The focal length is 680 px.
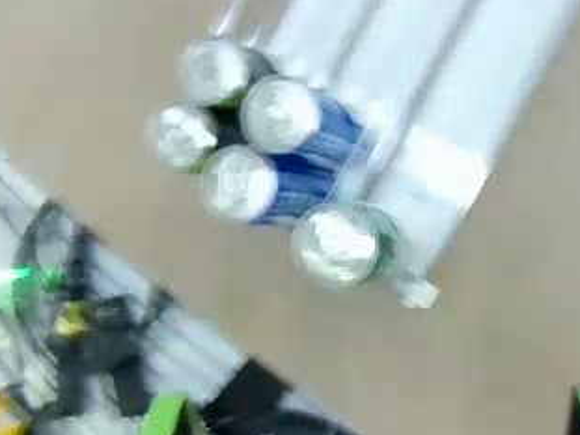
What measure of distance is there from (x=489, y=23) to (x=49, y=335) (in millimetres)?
650

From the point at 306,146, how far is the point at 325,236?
6.2 cm

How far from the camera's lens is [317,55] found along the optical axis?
566 mm

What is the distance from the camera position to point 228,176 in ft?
1.47

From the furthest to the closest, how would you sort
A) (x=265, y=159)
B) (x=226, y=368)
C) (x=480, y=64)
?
1. (x=226, y=368)
2. (x=480, y=64)
3. (x=265, y=159)

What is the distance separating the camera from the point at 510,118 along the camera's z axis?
0.51 meters

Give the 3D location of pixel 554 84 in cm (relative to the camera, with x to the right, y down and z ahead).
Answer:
(20.5, -10.3, 49.5)

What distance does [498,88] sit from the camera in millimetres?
506

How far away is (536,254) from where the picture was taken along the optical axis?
19.71 inches

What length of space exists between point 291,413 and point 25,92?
456 mm

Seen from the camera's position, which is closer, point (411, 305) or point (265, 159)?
point (265, 159)

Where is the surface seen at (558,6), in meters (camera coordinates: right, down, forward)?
(0.208, -0.166, 0.487)

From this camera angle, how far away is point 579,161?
1.601 ft

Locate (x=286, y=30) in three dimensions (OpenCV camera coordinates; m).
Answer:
(-0.006, -0.161, 0.578)

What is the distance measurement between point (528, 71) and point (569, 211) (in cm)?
11.4

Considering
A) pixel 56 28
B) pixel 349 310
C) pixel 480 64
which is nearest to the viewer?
pixel 480 64

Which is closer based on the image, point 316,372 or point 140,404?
point 316,372

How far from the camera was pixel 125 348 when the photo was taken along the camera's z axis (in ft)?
2.59

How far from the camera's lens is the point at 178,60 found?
630mm

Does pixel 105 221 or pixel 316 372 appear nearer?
pixel 316 372

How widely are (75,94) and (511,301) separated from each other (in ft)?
1.56

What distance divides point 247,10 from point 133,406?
490 mm

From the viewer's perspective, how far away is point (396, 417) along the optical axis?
54.3 centimetres
